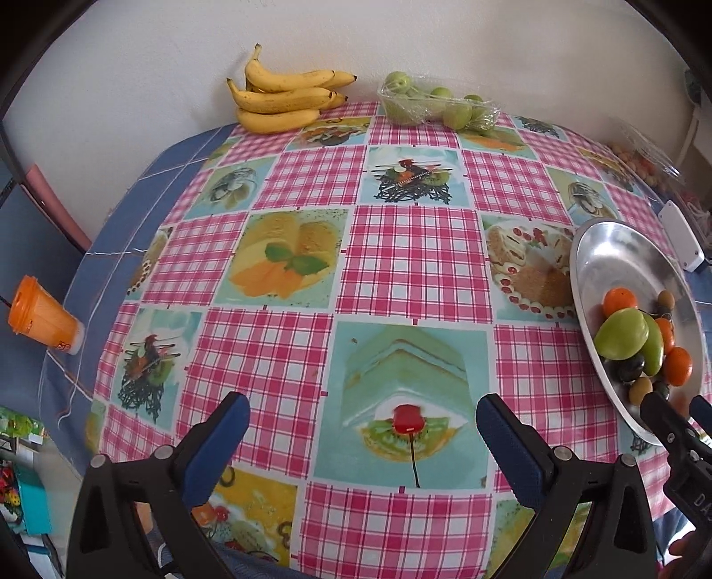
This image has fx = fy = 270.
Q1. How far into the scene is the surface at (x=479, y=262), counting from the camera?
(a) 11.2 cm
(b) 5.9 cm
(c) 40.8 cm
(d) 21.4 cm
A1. d

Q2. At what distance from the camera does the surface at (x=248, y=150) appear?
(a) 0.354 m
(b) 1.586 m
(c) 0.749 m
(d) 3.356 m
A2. a

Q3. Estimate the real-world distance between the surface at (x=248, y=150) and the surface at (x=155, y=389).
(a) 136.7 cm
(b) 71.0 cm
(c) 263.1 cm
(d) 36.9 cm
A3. d

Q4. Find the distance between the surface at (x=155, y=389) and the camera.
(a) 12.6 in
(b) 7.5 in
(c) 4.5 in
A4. b

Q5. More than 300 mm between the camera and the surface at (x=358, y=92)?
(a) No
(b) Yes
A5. b

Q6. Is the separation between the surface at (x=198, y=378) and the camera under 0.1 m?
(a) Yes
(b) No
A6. b

